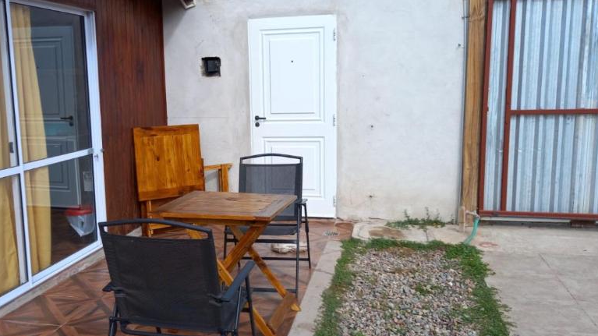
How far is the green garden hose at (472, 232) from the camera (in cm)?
523.6
